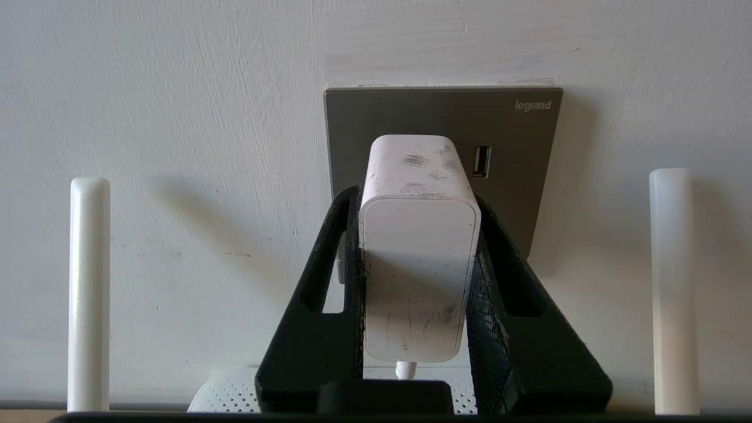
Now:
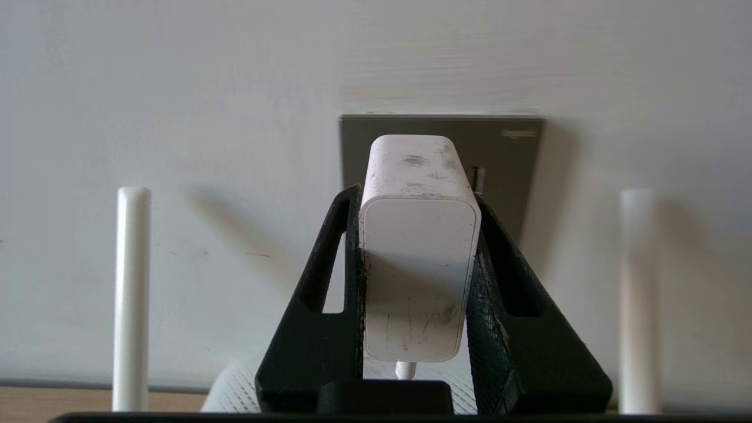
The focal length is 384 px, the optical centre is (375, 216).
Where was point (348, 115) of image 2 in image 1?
[335, 89]
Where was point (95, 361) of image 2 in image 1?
[57, 378]
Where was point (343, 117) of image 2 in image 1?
[329, 91]
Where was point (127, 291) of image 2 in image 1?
[83, 298]
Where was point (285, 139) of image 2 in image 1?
[264, 119]
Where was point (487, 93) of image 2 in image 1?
[494, 59]
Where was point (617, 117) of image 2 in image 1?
[642, 85]
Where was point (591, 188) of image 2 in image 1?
[612, 169]
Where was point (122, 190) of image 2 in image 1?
[76, 182]
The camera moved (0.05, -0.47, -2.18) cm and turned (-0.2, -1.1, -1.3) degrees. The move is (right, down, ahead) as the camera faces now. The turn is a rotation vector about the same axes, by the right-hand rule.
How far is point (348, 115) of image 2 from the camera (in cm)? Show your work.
Same point in image 1: (335, 89)
Lens distortion: small
Corrected for the turn = (335, 89) rotated by (0.2, 1.1, 1.3) degrees = (345, 87)
Parallax in y = 87 - 115 = -28 px
Pixels from centre = 87 - 216 = -129 px
Depth = (focal length · move down - pixels from centre · move ahead) / parallax = (384 · (-0.47) - (-129) · (-2.18)) / (-28) = (-180.48 - 281.22) / (-28) = -461.7 / (-28) = 16.5 cm
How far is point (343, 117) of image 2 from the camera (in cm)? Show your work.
Same point in image 1: (329, 91)
Lens distortion: small
Corrected for the turn = (329, 91) rotated by (0.2, 1.1, 1.3) degrees = (339, 89)
Parallax in y = 89 - 117 = -28 px
Pixels from centre = 89 - 216 = -127 px
Depth = (focal length · move down - pixels from centre · move ahead) / parallax = (384 · (-0.47) - (-127) · (-2.18)) / (-28) = (-180.48 - 276.86) / (-28) = -457.34 / (-28) = 16.3 cm
